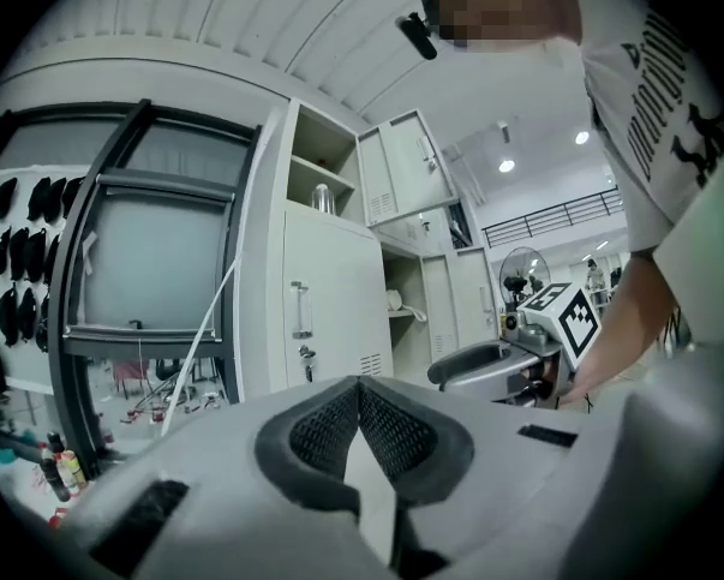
**Question:** Is the lockers near (319, 294) less than 230 millimeters away from where the picture was taken?
**Answer:** No.

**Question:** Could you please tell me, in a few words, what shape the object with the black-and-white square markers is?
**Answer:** It is a cube.

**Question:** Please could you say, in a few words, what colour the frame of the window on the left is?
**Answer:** Dark grey or black.

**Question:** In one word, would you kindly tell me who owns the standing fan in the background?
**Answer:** Unknown

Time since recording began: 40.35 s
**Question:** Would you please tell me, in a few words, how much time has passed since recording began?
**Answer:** 40.35 seconds

